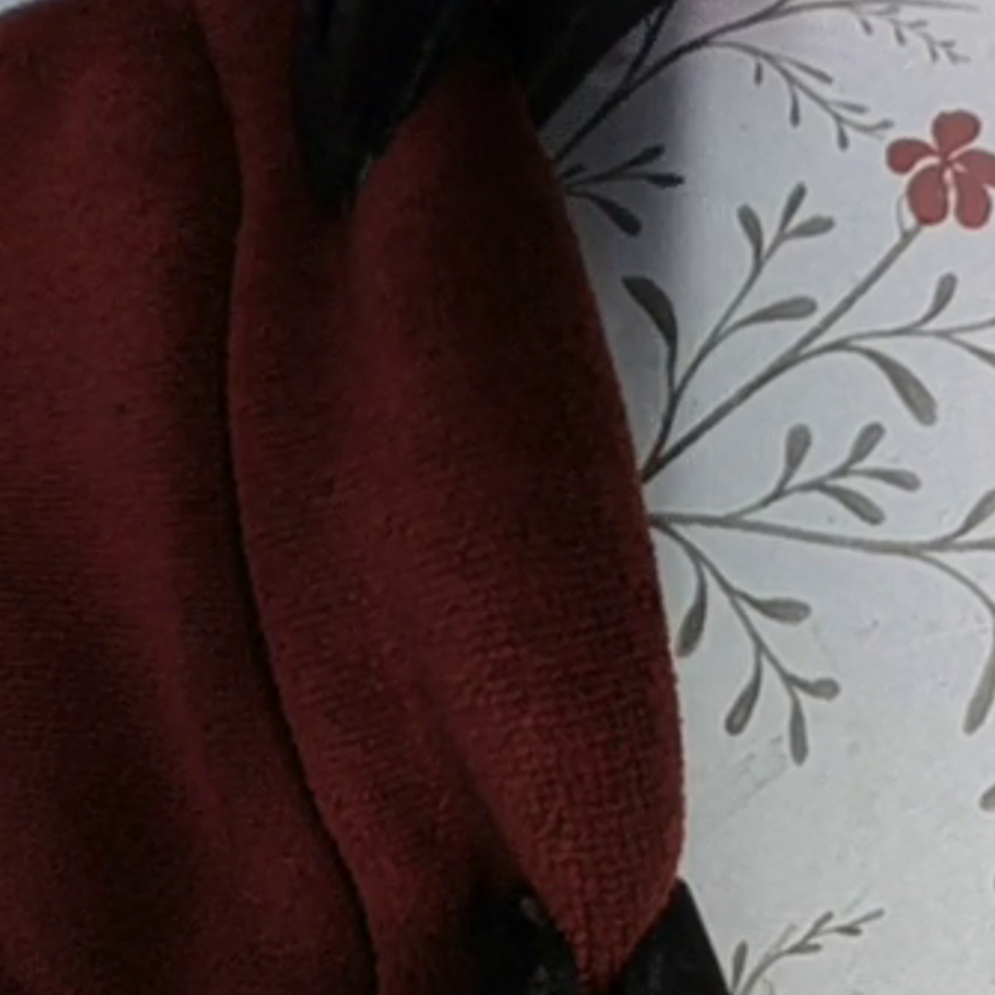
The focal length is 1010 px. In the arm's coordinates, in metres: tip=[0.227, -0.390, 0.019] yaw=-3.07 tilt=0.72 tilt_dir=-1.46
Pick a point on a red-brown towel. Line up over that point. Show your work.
Red-brown towel: pixel (161, 622)
Spot straight below the gripper: (600, 919)
Offset right in the image ≈ -0.051 m
Offset up in the image ≈ 0.030 m
Image right, in the arm's axes = (cos(yaw), sin(yaw)) = (cos(-3.07), sin(-3.07)) = (-0.997, -0.072)
Image up, in the arm's axes = (-sin(yaw), cos(yaw)) = (0.072, -0.997)
Move = offset right * image right + offset up * image up = -0.051 * (-0.997, -0.072) + 0.030 * (0.072, -0.997) = (0.053, -0.026) m
New position = tip + move = (0.227, -0.390) + (0.053, -0.026) = (0.280, -0.416) m
Distance to move = sqrt(0.053^2 + (-0.026)^2) = 0.059 m
Already lined up (within 0.02 m)? 0.059 >= 0.02, so no
